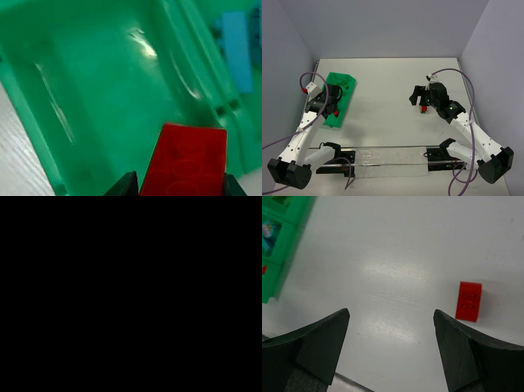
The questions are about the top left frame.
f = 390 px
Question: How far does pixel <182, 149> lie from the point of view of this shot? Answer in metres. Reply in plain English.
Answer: The depth is 0.155 meters.

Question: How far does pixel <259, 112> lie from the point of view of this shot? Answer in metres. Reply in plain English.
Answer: The depth is 0.313 meters.

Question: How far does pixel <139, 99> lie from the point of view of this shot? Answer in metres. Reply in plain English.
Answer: The depth is 0.322 meters.

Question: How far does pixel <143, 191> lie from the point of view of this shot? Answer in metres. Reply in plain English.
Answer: The depth is 0.136 meters.

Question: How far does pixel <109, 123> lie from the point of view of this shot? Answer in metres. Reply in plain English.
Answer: The depth is 0.321 meters.

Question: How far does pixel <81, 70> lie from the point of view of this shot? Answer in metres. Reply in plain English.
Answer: The depth is 0.326 meters.

